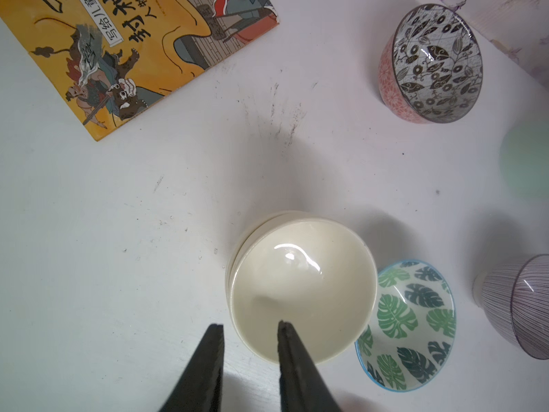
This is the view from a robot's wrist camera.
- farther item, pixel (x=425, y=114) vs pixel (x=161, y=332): pixel (x=425, y=114)
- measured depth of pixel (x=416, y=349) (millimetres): 278
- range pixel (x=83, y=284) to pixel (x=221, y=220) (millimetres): 140
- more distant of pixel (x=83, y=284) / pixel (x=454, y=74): pixel (x=454, y=74)
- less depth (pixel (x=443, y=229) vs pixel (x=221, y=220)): pixel (x=221, y=220)
